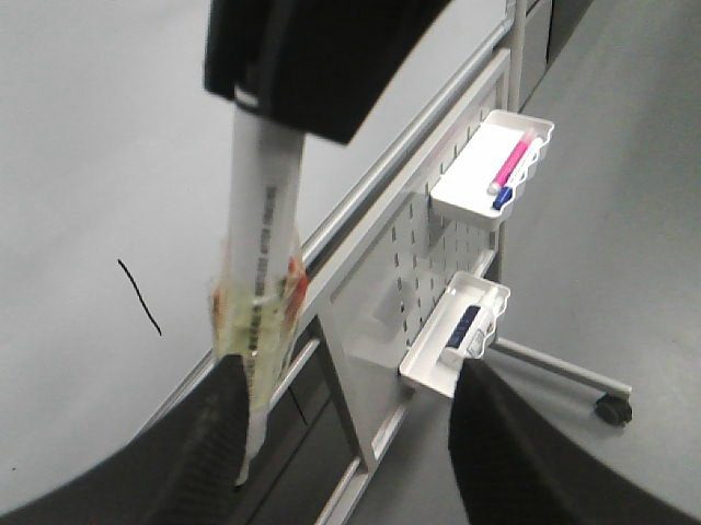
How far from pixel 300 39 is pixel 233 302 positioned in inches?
2.70

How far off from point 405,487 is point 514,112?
29.19 inches

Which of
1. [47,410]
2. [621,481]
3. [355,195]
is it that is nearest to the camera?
[621,481]

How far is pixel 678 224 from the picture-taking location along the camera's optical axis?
1331 millimetres

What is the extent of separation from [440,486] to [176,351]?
89.3cm

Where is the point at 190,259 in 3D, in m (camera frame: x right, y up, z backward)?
(-0.093, -0.011, -0.312)

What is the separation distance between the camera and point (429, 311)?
75.4cm

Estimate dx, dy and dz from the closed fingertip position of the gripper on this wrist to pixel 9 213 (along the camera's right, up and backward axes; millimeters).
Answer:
(-138, 44, -105)

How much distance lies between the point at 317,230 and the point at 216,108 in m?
0.15

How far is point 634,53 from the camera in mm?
1830

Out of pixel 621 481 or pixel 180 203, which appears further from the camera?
pixel 180 203

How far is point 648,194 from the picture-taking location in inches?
55.41

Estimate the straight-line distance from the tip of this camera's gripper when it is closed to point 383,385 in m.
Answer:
0.59

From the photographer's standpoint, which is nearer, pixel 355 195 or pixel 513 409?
pixel 513 409

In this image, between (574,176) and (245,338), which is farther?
(574,176)

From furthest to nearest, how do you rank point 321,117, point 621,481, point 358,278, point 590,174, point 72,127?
point 590,174 > point 358,278 > point 72,127 > point 321,117 > point 621,481

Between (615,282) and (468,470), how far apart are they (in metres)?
1.29

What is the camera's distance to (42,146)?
0.22 meters

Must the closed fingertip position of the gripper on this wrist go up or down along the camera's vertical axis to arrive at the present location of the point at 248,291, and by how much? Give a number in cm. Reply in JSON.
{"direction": "up", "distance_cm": 2.1}

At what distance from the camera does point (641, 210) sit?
137.6 cm

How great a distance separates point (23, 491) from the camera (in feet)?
0.87

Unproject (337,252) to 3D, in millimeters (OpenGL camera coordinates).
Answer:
(-11, -10, -465)

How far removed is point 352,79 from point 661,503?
7.8 cm

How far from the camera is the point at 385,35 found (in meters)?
0.10

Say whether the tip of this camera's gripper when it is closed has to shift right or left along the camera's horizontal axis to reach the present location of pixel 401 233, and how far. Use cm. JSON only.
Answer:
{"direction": "right", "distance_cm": 5.5}

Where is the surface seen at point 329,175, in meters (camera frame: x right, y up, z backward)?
(-0.017, 0.050, -0.410)

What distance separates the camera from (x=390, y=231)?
1.817 feet
